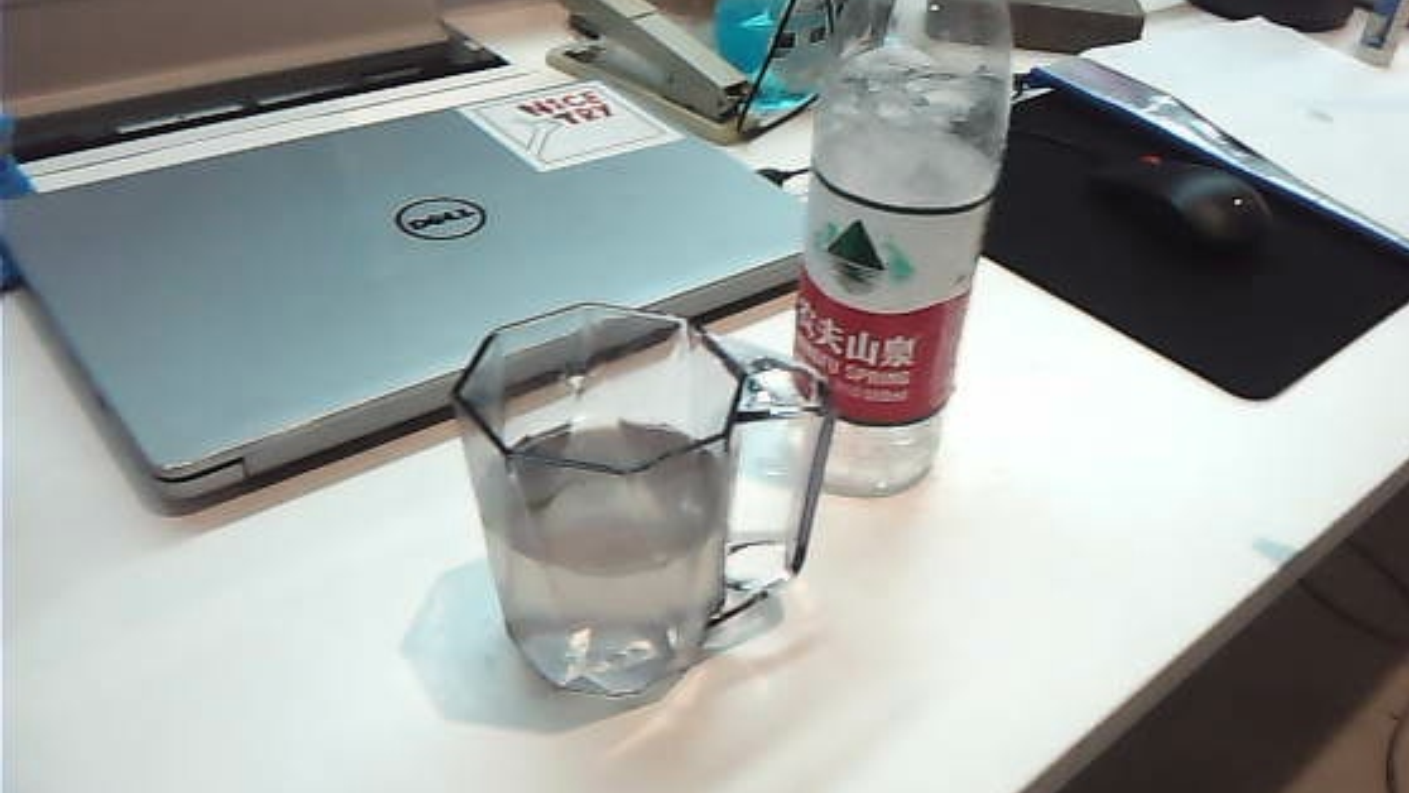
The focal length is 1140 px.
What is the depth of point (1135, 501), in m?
0.462
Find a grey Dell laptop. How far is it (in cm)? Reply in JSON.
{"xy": [352, 266], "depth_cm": 49.7}
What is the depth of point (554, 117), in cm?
63.5
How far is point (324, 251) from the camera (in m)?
0.504
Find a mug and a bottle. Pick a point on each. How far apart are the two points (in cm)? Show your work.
Mug: pixel (622, 496), depth ≈ 30.0 cm
Bottle: pixel (902, 190), depth ≈ 37.0 cm
Gap in the image plane ≈ 12.3 cm
Depth gap = 37.0 − 30.0 = 7.0 cm
Straight-line distance = √(gap in the image plane² + depth gap²) = √(12.3² + 7.0²) = 14.2 cm
